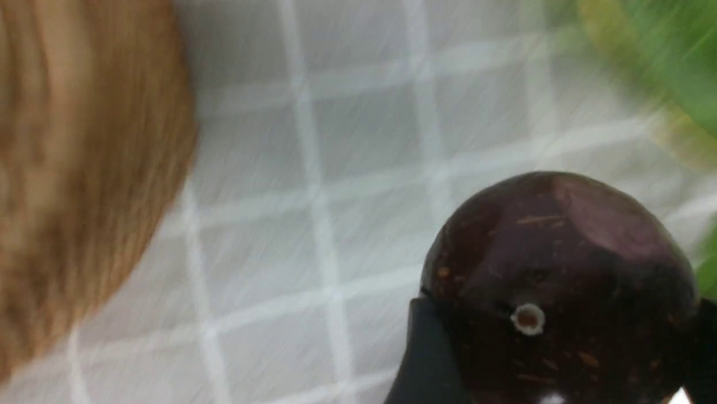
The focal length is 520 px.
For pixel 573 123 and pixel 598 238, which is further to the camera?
pixel 573 123

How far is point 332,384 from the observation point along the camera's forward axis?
21.7cm

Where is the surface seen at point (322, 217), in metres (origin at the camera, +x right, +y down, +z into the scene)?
(-0.015, 0.006, 0.212)

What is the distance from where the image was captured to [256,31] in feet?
0.66

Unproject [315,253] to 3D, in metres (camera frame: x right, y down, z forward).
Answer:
(-0.018, 0.021, 0.212)

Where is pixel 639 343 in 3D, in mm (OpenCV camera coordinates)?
(50, 25, 92)

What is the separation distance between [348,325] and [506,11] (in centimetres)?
14.5

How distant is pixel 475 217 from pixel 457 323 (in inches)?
0.86

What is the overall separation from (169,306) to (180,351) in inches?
0.74

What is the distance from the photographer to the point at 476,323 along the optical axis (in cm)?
9.9

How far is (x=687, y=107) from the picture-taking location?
9.19 inches

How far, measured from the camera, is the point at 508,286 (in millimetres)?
97

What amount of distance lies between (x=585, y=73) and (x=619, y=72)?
0.051 ft

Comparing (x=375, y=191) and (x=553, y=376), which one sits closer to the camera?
(x=553, y=376)

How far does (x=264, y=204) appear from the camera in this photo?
20.8 centimetres

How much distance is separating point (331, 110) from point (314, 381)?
4.40 inches

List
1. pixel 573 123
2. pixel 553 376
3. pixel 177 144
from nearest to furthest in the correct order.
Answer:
pixel 553 376 → pixel 177 144 → pixel 573 123

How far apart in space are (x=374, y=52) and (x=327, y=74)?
0.02m

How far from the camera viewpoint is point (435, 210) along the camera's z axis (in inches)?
8.64

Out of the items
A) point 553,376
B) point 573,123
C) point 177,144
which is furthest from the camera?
point 573,123

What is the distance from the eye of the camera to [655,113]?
0.760 ft

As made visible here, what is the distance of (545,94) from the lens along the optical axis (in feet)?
0.73

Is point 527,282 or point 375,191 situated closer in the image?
point 527,282
